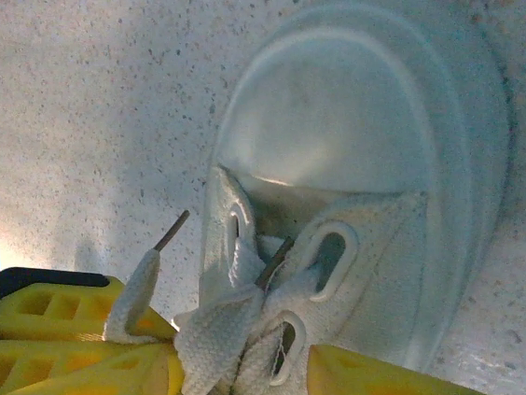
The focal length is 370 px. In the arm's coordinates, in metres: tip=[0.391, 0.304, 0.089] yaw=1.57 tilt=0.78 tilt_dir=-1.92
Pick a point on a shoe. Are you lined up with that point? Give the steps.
Shoe: at (362, 149)
Where the gripper would land if it went straight down: (280, 336)
Offset right in the picture ≈ 0.018 m
Offset up in the picture ≈ 0.053 m
Picture right, in the arm's axes = (cos(yaw), sin(yaw)) = (cos(1.57), sin(1.57)) = (0.001, 1.000)
Picture up, in the arm's axes = (-sin(yaw), cos(yaw)) = (-1.000, 0.001)
Move = offset right · picture right + offset up · picture up = 0.018 · (0.001, 1.000) + 0.053 · (-1.000, 0.001) = (-0.053, 0.018) m
Goal = tip + move = (0.391, 0.304) + (-0.053, 0.018) = (0.338, 0.322) m
Length of the move = √((-0.053)² + 0.018²) = 0.056 m
Lined up (within 0.02 m)? 0.056 ≥ 0.02, so no
